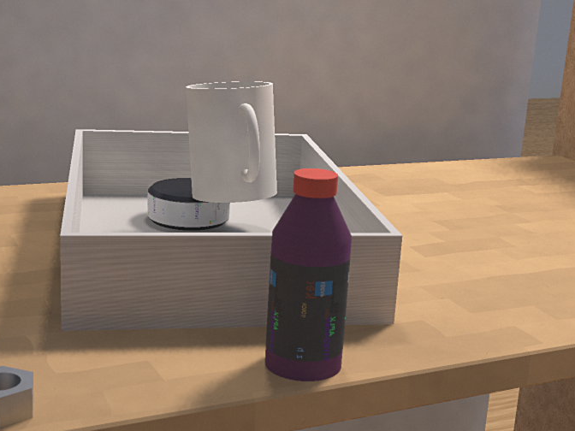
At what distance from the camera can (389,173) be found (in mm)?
1262

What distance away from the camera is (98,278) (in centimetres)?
70.9

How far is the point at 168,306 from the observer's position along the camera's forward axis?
72.6cm

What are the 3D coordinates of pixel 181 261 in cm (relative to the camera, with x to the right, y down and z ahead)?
(-8.0, 3.4, 71.7)

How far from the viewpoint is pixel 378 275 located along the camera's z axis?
75.0 cm

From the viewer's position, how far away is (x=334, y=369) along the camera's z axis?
66.6 cm

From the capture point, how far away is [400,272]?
88.5 centimetres

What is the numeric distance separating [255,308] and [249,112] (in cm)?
21.2

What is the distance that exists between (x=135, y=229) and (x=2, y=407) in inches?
15.58

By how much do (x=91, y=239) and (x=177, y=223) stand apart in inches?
10.15

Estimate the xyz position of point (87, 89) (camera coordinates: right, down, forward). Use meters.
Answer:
(-0.253, -0.160, 1.211)

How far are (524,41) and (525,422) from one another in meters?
0.618

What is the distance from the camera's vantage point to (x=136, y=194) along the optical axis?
3.537 feet

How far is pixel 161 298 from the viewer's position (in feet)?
2.372

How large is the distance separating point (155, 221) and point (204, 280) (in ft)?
0.844

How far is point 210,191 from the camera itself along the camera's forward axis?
3.003ft

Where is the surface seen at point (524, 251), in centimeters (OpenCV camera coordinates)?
(24.3, 3.7, 96.8)
